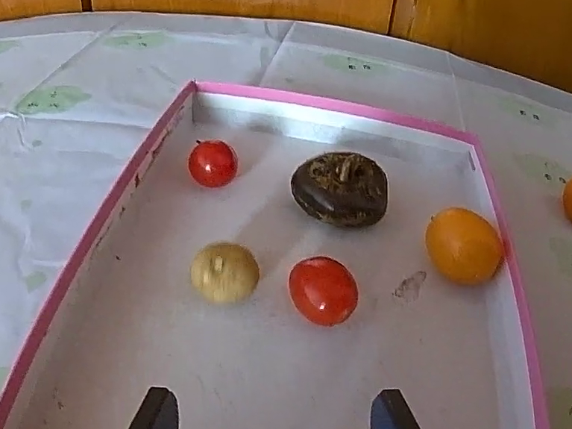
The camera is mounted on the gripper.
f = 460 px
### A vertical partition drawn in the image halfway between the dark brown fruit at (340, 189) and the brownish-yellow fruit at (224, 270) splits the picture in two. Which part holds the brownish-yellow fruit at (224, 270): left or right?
Left.

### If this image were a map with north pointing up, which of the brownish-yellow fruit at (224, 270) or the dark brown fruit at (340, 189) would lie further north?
The dark brown fruit.

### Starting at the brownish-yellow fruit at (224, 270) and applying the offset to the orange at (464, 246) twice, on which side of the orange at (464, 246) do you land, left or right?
Right.

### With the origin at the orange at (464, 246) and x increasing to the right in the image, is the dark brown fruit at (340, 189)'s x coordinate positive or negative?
Negative.

